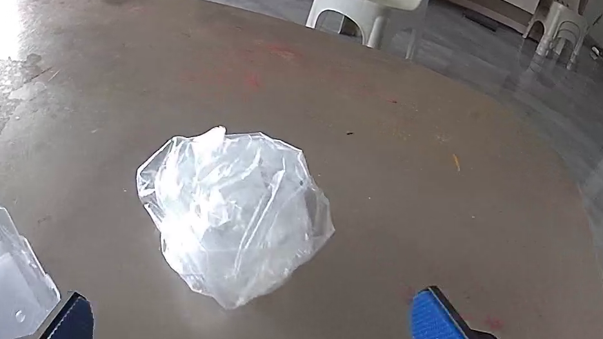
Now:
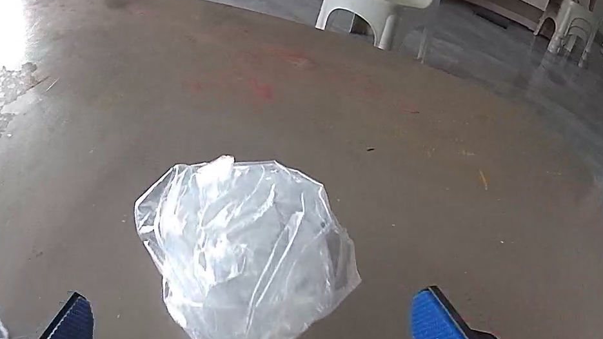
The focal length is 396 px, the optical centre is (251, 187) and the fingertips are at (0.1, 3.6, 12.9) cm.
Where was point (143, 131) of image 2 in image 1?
[140, 117]
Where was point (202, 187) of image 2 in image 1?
[197, 155]
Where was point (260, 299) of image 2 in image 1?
[247, 244]
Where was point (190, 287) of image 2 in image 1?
[186, 235]
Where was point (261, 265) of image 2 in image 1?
[247, 219]
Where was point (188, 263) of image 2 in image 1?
[184, 216]
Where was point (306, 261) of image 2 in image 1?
[287, 214]
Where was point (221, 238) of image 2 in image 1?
[213, 191]
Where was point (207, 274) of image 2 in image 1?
[201, 221]
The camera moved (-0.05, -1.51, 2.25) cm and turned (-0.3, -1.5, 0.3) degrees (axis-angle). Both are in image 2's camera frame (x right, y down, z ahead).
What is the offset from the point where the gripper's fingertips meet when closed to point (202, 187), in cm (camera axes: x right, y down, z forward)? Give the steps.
In image 1: (197, 155)
Lens distortion: small
Corrected for the turn = (197, 155) rotated by (0.3, 1.5, -0.3) degrees = (207, 153)
Shift in y = 153 - 187 = -34 px
Pixels from centre = 153 - 187 = -34 px
Depth = (focal length * move down - pixels from centre * move ahead) / shift = (396 * (-1.51) - (-34) * 2.25) / (-34) = (-597.96 - (-76.5)) / (-34) = -521.46 / (-34) = 15.3 cm
Right of the camera = (x - centre x) * depth / focal length = (202 - 251) * 15.3 / 396 = -1.9 cm
Down from the camera = (y - centre y) * depth / focal length = (187 - 187) * 15.3 / 396 = 0.0 cm
Offset = (right, down, depth) - fingertips = (-1.9, 0.0, 15.3) - (0.1, 3.6, 12.9) = (-2.0, -3.6, 2.4) cm
Between the fingers? no
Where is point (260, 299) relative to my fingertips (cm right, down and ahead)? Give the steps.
In image 1: (247, 244)
Lens distortion: small
Corrected for the turn = (247, 244) rotated by (0.3, 1.5, -0.3) degrees = (258, 242)
Shift in y = 242 - 299 = -57 px
Pixels from centre = 242 - 187 = 55 px
Depth = (focal length * move down - pixels from centre * move ahead) / shift = (396 * (-1.51) - 55 * 2.25) / (-57) = (-597.96 - 123.75) / (-57) = -721.71 / (-57) = 12.7 cm
Right of the camera = (x - centre x) * depth / focal length = (260 - 251) * 12.7 / 396 = 0.3 cm
Down from the camera = (y - centre y) * depth / focal length = (299 - 187) * 12.7 / 396 = 3.6 cm
Offset = (right, down, depth) - fingertips = (0.3, 3.6, 12.7) - (0.1, 3.6, 12.9) = (0.2, 0.0, -0.2) cm
Between the fingers? yes
